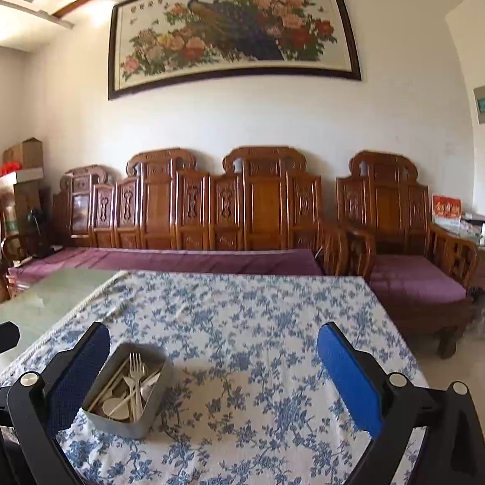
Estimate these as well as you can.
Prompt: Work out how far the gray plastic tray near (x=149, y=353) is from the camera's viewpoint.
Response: about 0.518 m

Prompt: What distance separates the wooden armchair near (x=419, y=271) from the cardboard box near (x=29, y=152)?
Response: about 2.970 m

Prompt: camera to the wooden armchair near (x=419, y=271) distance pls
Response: about 1.037 m

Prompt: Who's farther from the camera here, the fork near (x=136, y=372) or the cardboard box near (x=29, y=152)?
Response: the cardboard box

